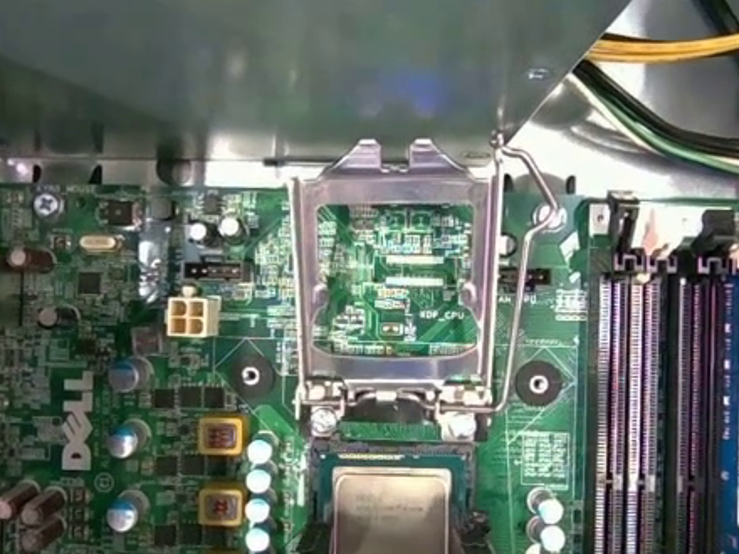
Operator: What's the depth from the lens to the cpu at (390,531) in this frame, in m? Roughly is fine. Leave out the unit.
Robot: 0.16
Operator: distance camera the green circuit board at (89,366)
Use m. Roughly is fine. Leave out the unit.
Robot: 0.17
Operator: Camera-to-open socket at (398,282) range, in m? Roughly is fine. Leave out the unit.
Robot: 0.17
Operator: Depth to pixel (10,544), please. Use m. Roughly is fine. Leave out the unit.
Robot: 0.17
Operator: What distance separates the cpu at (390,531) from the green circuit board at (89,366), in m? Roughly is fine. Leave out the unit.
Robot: 0.09
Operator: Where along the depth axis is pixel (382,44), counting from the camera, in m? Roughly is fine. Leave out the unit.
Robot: 0.10
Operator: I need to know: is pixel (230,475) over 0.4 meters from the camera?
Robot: no
